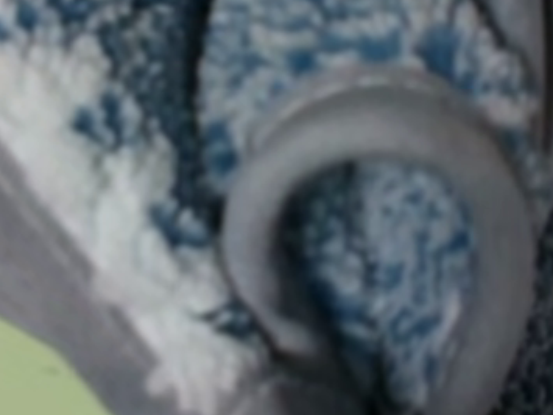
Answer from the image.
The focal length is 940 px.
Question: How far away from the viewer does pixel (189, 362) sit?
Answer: 3.2 inches.

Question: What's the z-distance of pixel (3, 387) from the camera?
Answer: 8.3 inches.

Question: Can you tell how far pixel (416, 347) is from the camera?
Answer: 3.4 inches.

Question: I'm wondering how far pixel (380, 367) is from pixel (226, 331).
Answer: 0.6 inches.

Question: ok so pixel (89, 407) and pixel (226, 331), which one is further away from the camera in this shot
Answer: Pixel (89, 407).

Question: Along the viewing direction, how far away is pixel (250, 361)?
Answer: 3.2 inches.

